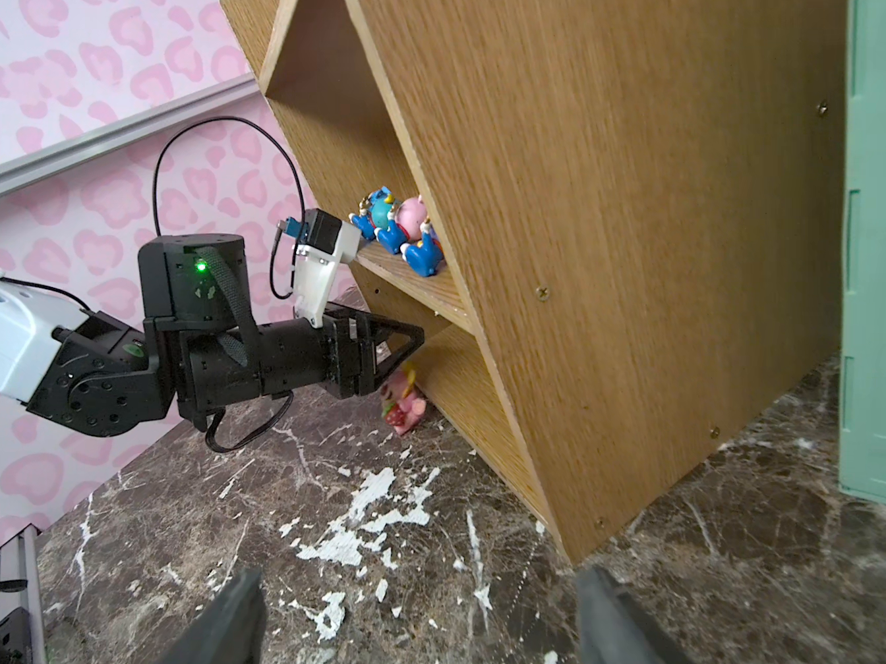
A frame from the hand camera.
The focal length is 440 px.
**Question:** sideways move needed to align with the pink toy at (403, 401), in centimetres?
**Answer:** left by 1.9 cm

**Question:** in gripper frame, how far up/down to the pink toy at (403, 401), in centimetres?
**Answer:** down by 17.2 cm

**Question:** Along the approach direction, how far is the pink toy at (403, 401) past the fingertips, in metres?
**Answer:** 0.327 m

